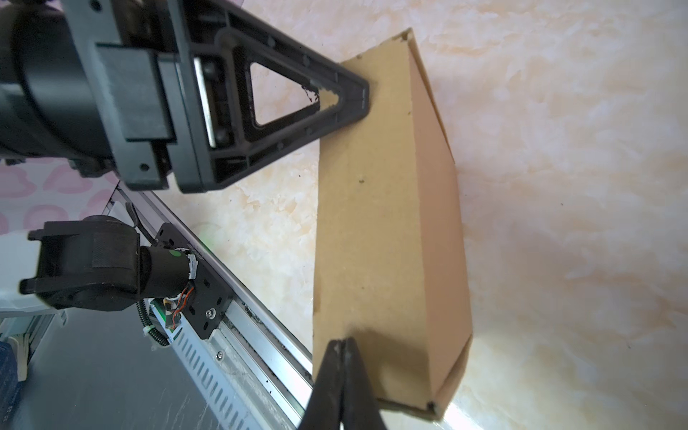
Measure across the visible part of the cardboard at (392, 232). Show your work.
True size ≈ 15.2 cm
Edges: (392, 38), (392, 407)
Apparent size = 407 - 38 = 369 px
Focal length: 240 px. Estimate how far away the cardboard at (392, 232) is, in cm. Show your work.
Distance from the camera = focal length * true size / apparent size = 240 * 15.2 / 369 = 9.9 cm
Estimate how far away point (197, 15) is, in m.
0.08
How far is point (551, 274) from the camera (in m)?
0.20
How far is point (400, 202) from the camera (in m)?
0.10
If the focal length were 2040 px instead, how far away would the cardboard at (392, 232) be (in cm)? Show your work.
Distance from the camera = focal length * true size / apparent size = 2040 * 15.2 / 369 = 84.0 cm
